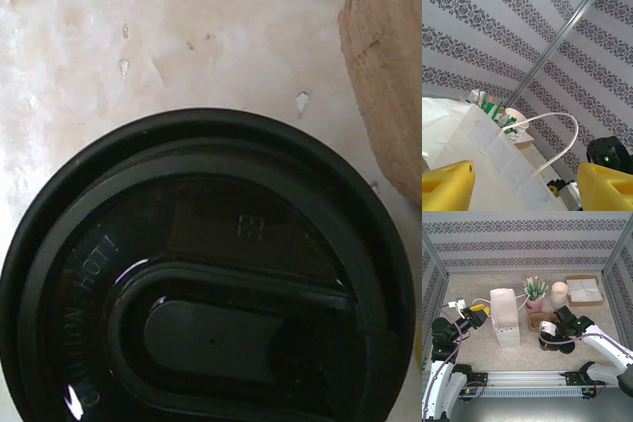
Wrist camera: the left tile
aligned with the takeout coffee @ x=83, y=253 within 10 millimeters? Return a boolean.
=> false
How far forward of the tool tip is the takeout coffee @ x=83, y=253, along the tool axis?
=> 0.8 centimeters.
